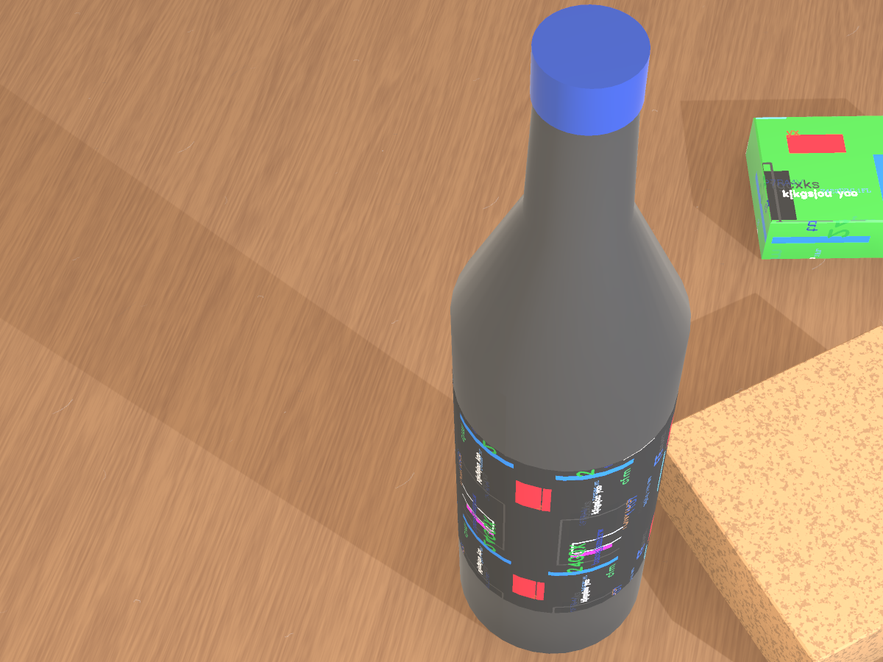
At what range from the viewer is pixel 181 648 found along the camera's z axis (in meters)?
0.603

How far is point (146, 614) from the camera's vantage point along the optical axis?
612 millimetres

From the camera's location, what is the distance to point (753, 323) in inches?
27.09

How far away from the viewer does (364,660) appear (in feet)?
1.962

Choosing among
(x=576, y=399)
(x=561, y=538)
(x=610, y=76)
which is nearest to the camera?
(x=610, y=76)

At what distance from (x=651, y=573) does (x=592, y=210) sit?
0.846ft

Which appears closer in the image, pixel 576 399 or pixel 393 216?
pixel 576 399

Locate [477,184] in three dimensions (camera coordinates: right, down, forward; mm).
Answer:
(18, -74, 741)

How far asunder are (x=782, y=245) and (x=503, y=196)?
0.454 ft

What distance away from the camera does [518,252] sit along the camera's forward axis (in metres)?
0.427

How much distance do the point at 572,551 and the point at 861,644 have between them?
0.415 feet

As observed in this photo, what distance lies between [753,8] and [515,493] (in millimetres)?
415

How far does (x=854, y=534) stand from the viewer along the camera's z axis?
578mm

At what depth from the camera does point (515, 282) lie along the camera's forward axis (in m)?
0.431

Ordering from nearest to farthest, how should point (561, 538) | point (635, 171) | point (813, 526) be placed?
point (635, 171) → point (561, 538) → point (813, 526)

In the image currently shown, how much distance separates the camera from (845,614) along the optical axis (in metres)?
0.559

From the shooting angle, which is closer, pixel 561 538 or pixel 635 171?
pixel 635 171

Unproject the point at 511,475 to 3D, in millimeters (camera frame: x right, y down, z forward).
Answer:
(23, 48, 487)

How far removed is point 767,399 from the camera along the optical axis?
0.615 m

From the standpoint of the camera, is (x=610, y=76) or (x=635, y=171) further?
(x=635, y=171)

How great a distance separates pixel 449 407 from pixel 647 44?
0.317 m

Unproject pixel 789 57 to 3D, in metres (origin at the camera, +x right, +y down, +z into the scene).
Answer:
(0.185, -0.146, 0.785)

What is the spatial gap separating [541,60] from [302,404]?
328mm
